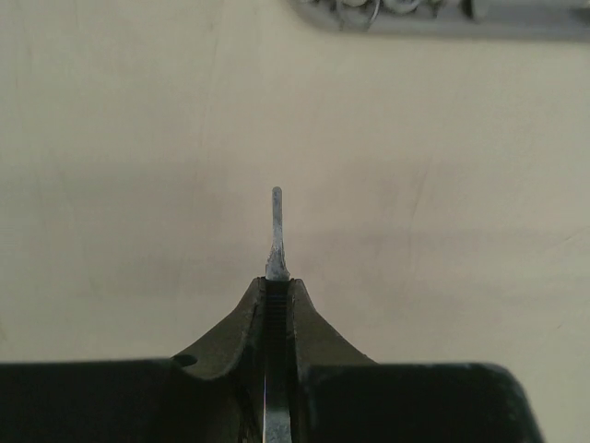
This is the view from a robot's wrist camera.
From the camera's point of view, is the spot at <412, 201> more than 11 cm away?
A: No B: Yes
B
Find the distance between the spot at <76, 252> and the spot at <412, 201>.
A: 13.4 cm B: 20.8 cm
B
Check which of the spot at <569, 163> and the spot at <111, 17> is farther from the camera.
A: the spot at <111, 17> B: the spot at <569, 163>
B
